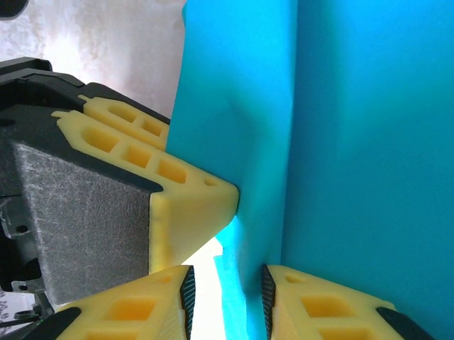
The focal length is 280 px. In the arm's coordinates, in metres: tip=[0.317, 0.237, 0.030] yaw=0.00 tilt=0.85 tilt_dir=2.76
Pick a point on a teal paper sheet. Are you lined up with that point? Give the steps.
Teal paper sheet: at (232, 116)
Where the gripper would land if lowered straight down: (245, 269)
Error right in the picture ≈ -0.008 m
Error up in the picture ≈ 0.053 m
Picture right, in the arm's axes = (cos(yaw), sin(yaw)) = (cos(0.00), sin(0.00)) = (1.000, 0.000)
Picture up, in the arm's axes = (-sin(yaw), cos(yaw)) = (0.000, 1.000)
Move = error right × picture right + error up × picture up = -0.008 × (1.000, 0.000) + 0.053 × (0.000, 1.000) = (-0.008, 0.053) m
Target = tip + move = (0.317, 0.237) + (-0.008, 0.053) = (0.309, 0.290) m
Distance to move = √((-0.008)² + 0.053²) = 0.054 m
Lined up (within 0.02 m)? 0.054 ≥ 0.02, so no
